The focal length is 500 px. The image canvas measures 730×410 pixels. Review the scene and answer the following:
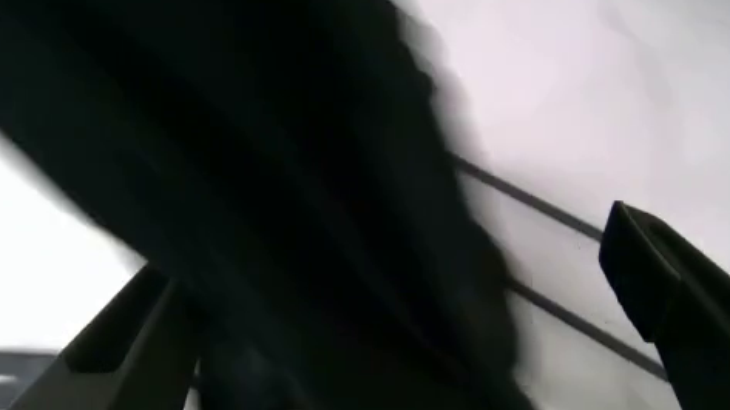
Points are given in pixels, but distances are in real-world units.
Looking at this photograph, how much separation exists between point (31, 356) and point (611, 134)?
111.8cm

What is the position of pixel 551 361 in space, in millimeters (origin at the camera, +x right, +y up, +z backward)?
(275, -231, -717)

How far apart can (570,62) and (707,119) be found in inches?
9.90

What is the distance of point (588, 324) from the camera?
0.727 metres

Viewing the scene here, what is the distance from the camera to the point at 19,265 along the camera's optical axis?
1021mm

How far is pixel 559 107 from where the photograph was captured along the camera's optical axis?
2.940 feet

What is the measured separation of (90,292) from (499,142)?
31.87 inches

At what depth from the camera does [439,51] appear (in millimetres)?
1021

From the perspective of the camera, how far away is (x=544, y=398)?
0.702 m

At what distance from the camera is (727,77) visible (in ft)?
2.774

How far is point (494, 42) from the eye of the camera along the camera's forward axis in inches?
39.02

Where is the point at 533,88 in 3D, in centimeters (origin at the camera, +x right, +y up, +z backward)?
(31.0, 21.4, -92.5)

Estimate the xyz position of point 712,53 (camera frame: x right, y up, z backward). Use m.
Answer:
(0.613, 0.268, -0.872)

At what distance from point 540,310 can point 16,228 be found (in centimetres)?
105.7

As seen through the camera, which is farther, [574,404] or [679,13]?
[679,13]

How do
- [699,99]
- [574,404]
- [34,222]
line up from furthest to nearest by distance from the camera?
[34,222] → [699,99] → [574,404]

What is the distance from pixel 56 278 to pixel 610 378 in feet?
3.295

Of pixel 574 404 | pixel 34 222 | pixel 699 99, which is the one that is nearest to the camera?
pixel 574 404

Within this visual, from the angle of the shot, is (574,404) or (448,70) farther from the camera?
(448,70)

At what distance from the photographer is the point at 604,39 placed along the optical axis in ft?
3.068

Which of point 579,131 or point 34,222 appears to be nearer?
point 579,131

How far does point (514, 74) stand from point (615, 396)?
586mm

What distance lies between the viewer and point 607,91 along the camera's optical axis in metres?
0.888
